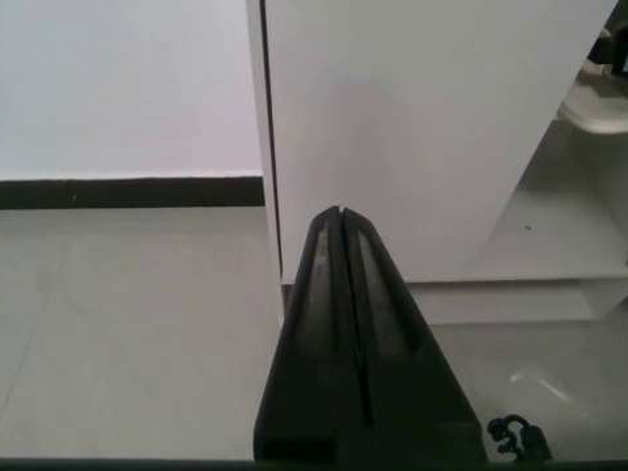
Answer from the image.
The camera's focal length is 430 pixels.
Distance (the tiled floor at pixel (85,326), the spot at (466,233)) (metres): 0.497
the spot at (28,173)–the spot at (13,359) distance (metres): 0.275
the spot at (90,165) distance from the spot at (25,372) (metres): 0.298
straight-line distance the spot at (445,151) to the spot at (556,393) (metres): 0.385
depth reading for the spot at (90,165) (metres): 0.631
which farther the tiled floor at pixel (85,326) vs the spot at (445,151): tiled floor at pixel (85,326)
